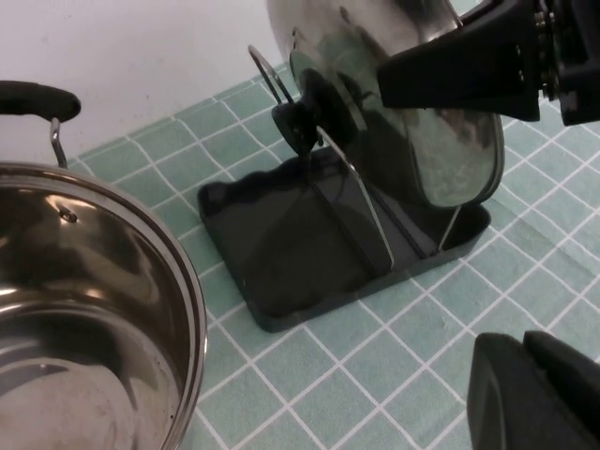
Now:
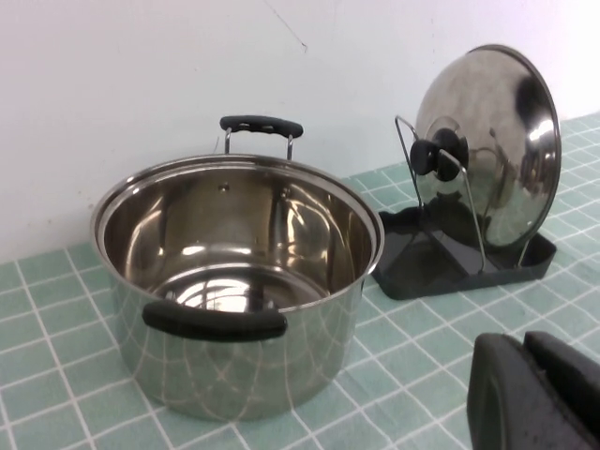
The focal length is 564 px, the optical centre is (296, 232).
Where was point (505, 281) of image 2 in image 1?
[421, 271]
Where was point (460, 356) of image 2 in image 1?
[356, 424]
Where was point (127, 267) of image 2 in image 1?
out of view
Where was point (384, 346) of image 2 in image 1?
[248, 425]
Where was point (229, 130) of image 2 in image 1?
out of view
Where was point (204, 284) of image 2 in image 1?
out of view
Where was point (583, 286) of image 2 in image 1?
[523, 261]
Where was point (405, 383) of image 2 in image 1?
out of view
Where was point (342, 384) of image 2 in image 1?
out of view
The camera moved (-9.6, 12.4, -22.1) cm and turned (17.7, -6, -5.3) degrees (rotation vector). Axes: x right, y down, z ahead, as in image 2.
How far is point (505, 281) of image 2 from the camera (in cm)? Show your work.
In image 1: (421, 271)
Lens distortion: small
With the camera's turn undone = (421, 271) rotated by (-17.7, 6, 5.3) degrees = (484, 476)
Shift in y = 476 - 281 = 195 px
Pixels from centre = 476 - 232 = 244 px
Depth = (focal length × move down - pixels from centre × move ahead) / shift = (564 × 12.4 - 244 × (-22.1)) / 195 = (6993.6 - (-5392.4)) / 195 = 12386 / 195 = 63.5 cm
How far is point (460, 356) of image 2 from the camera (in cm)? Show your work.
In image 1: (356, 424)
Lens distortion: small
With the camera's turn undone = (356, 424) rotated by (-17.7, 6, 5.3) degrees = (403, 664)
Shift in y = 664 - 356 = 308 px
Pixels from centre = 664 - 232 = 432 px
Depth = (focal length × move down - pixels from centre × move ahead) / shift = (564 × 12.4 - 432 × (-22.1)) / 308 = (6993.6 - (-9547.2)) / 308 = 16540.8 / 308 = 53.7 cm
